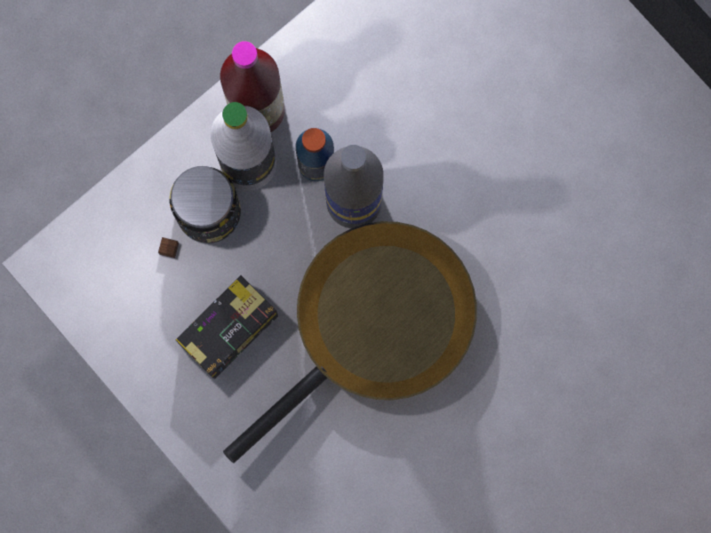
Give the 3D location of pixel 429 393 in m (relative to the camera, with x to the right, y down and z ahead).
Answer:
(0.100, 0.171, 2.565)

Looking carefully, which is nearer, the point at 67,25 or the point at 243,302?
the point at 243,302

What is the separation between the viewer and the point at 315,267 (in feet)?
8.373

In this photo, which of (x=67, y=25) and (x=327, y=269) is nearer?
(x=327, y=269)

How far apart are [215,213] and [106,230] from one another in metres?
0.197

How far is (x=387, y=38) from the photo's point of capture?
2636 mm

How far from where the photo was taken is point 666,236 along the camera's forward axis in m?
2.595

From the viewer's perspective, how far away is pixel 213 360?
2500mm

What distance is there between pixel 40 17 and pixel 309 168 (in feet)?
3.750

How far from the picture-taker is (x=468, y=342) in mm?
2529

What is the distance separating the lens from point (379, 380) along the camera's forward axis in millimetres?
2563

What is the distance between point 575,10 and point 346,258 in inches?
18.53

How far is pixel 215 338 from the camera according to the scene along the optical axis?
250.4 cm

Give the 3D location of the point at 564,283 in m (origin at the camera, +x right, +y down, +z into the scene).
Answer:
(0.284, 0.023, 2.586)

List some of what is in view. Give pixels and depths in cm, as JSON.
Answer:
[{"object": "box", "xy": [227, 327], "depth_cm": 250.6}]

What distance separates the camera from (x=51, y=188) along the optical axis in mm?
3440

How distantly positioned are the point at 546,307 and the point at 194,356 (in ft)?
1.575
